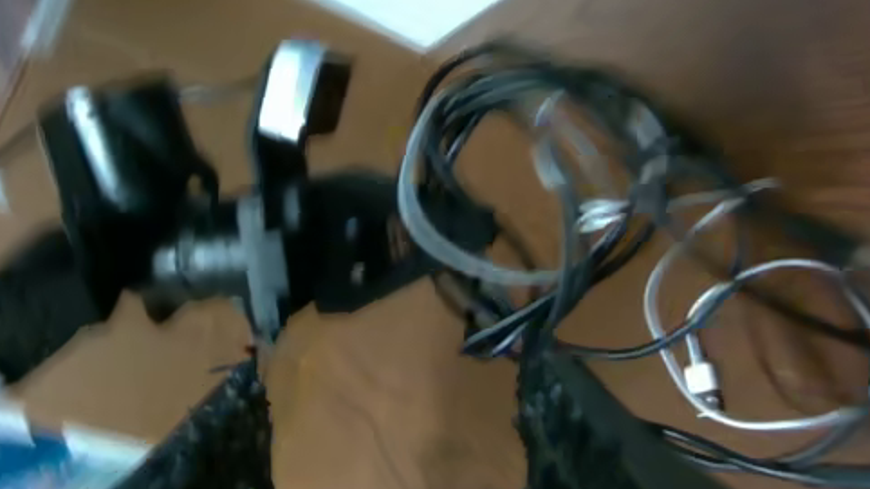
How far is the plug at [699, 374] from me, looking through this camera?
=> 12.2 inches
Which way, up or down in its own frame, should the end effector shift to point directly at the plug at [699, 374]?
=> Down
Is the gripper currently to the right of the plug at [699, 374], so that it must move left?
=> No
